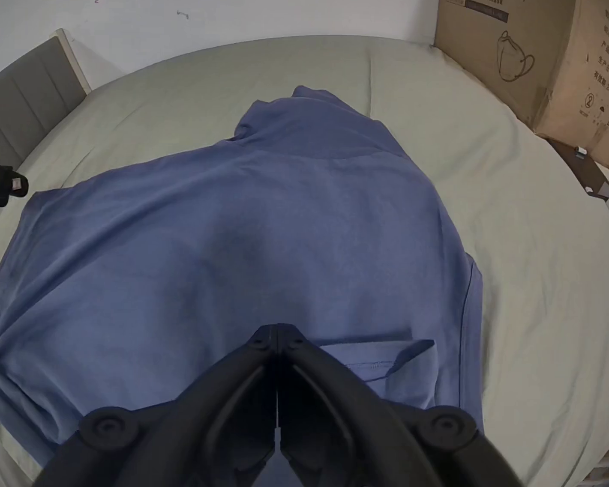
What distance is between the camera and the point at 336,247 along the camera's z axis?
19.2 centimetres

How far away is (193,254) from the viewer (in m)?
0.19

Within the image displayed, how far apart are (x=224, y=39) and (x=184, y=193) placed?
2.638ft

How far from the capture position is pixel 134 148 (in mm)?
302

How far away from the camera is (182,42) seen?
609 millimetres

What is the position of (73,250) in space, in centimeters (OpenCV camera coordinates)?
(-25.6, 1.3, 18.9)

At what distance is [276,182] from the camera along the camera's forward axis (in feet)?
0.73

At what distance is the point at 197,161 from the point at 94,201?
154 mm

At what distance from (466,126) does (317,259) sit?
33.6 cm

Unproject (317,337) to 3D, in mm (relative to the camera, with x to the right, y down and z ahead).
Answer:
(10, 65, 161)

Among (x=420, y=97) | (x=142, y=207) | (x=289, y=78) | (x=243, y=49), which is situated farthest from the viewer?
(x=243, y=49)

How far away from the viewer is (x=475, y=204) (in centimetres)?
22.2

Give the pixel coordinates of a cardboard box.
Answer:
(539, 27)

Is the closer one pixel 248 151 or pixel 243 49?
pixel 248 151

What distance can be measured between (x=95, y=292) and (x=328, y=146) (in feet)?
0.92

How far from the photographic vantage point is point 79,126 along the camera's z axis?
0.41 m

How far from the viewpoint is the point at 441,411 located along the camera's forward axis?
0.06 m

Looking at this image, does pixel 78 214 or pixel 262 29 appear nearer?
pixel 78 214
